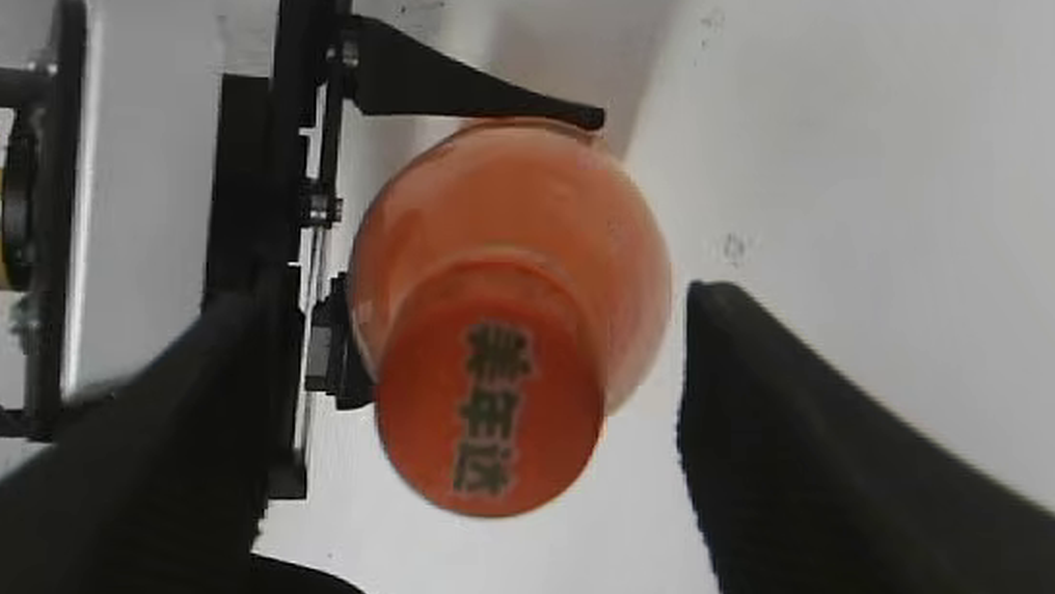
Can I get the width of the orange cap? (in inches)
1.1 inches

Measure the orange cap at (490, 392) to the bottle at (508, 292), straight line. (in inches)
0.5 inches

